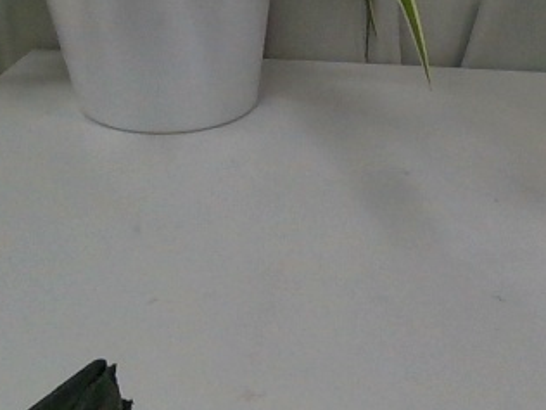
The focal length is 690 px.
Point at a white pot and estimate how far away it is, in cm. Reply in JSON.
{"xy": [158, 30], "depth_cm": 44.7}
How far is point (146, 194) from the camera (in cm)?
43.3
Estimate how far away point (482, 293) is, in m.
0.365
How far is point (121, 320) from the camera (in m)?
0.331
